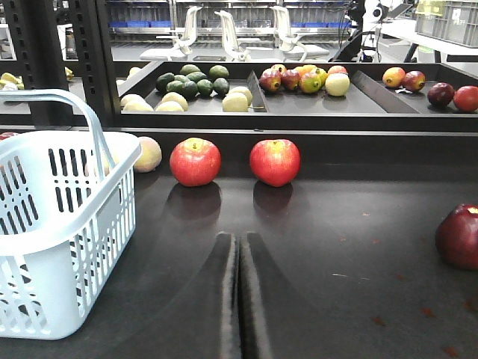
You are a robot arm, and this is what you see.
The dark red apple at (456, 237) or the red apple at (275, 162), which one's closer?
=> That would be the dark red apple.
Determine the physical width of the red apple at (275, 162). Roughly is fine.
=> 10 centimeters, roughly.
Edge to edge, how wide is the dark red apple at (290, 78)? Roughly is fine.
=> 7 centimeters wide.
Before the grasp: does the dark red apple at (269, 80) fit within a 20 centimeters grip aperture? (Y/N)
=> Y
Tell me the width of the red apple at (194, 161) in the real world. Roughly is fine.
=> About 10 centimeters, judging by the image.
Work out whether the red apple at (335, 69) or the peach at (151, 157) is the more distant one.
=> My answer is the red apple.
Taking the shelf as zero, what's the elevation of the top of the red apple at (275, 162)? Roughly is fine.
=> It reaches 8 centimeters.
